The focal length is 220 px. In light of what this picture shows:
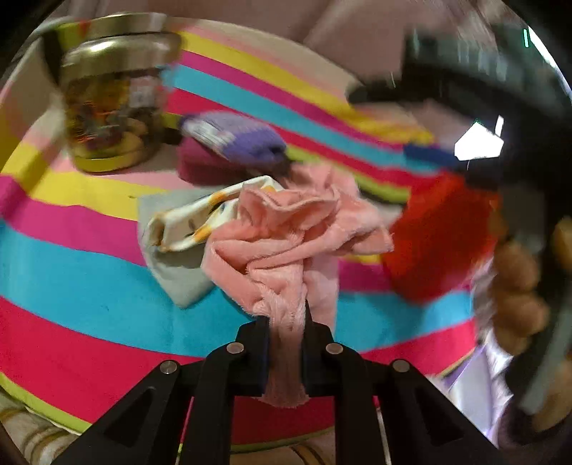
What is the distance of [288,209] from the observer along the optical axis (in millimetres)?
111

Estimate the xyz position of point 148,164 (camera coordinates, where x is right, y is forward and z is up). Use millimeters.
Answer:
(-154, 205, 92)

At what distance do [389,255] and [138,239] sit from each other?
27.3 cm

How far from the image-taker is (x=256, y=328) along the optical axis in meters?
0.091

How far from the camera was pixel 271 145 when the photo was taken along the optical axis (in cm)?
18.9

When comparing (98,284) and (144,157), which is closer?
(98,284)

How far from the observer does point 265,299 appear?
0.111 m

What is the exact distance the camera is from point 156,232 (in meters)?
0.127

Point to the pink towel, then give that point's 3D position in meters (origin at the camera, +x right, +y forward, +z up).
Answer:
(286, 229), at (0.001, 0.118, 0.008)

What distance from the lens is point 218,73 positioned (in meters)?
0.325

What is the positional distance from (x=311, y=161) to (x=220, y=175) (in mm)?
184

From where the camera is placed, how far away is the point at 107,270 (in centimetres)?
13.1

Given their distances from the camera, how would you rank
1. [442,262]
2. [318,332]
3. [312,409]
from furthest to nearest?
[442,262]
[312,409]
[318,332]

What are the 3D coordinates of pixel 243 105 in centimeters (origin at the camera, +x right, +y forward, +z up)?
(-7.7, 35.7, 26.9)

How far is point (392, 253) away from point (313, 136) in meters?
0.297

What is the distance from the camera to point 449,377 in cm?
21.9

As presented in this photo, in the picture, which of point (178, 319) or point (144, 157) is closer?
point (178, 319)

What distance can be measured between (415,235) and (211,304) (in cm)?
22.5
